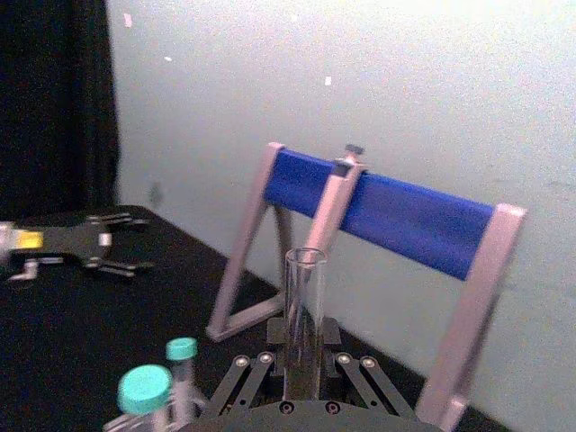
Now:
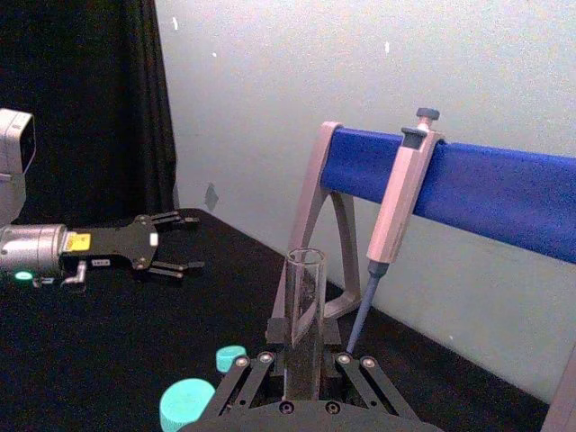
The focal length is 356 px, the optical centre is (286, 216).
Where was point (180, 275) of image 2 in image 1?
[131, 274]
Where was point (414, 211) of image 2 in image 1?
[341, 227]
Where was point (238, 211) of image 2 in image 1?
[184, 211]
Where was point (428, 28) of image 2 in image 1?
[360, 69]
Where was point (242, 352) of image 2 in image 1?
[192, 343]
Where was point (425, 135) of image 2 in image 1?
[351, 167]
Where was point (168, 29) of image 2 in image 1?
[120, 24]
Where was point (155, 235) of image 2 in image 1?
[107, 235]
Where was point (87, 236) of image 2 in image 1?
[37, 234]
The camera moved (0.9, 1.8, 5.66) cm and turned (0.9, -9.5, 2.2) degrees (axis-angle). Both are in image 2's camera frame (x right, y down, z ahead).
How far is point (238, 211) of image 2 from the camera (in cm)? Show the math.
In image 1: (184, 211)
Lens distortion: small
With the camera's turn undone = (184, 211) rotated by (-0.9, 9.5, -2.2) degrees = (245, 219)
Parallax in y = 219 − 211 = 8 px, too small to triangulate
Estimated depth ≈ 79.7 cm
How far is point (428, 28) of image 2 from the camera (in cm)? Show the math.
In image 1: (360, 69)
Lens distortion: small
With the camera's turn undone = (360, 69) rotated by (-0.9, 9.5, -2.2) degrees = (418, 65)
Parallax in y = 65 − 28 = 37 px
Pixels from centre = 65 − 216 = -151 px
Depth = (focal length × move down − pixels from centre × move ahead) ÷ parallax = (356 × 1.8 − (-151) × 5.66) ÷ 37 = (640.8 − (-854.66)) ÷ 37 = 1495.46 ÷ 37 = 40.4 cm
